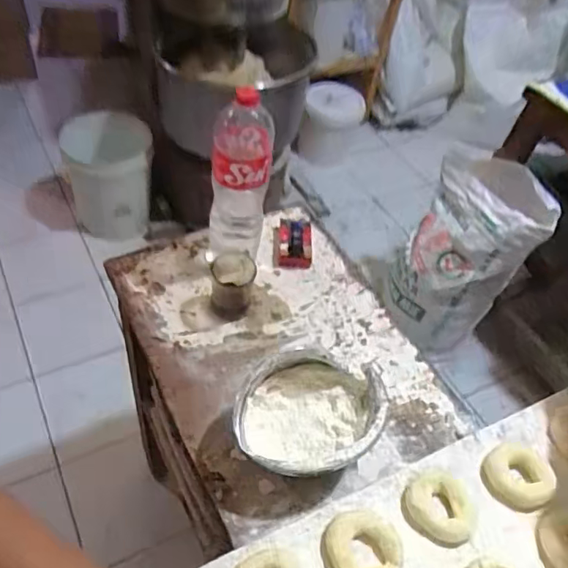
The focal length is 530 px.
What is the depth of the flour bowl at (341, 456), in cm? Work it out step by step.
Edge pixels: (232, 410), (388, 410)
Real size ≈ 19.9 cm
Size in the image = 388 - 232 = 156 px
Depth = focal length × real size / size in the image = 530 × 19.9 / 156 = 67.6 cm
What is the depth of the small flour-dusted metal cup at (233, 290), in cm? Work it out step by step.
Edge pixels: (233, 251), (233, 320)
Real size ≈ 10.9 cm
Size in the image = 320 - 251 = 69 px
Depth = focal length × real size / size in the image = 530 × 10.9 / 69 = 83.7 cm
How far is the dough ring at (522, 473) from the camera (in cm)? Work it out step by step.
Edge pixels: (491, 450), (544, 506)
Real size ≈ 9.0 cm
Size in the image = √((544 - 491)² + (506 - 450)²) = 77 px
Depth = focal length × real size / size in the image = 530 × 9.0 / 77 = 61.9 cm
